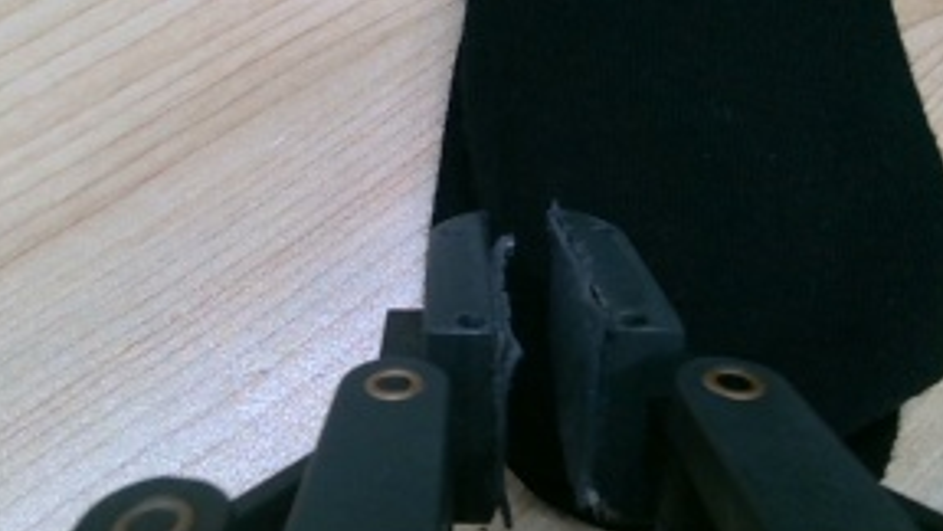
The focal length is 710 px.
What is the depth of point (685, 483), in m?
0.070
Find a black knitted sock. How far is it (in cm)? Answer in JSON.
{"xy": [682, 96], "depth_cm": 12.5}
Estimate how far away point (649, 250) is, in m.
0.108
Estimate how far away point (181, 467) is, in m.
0.112
